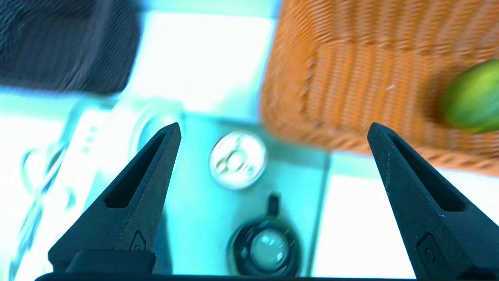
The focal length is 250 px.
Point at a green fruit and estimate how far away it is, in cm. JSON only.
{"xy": [470, 98], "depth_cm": 24.2}
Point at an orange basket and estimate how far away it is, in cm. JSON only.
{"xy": [369, 56], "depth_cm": 32.9}
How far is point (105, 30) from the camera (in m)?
0.32
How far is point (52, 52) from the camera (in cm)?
43.4
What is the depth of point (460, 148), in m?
0.28
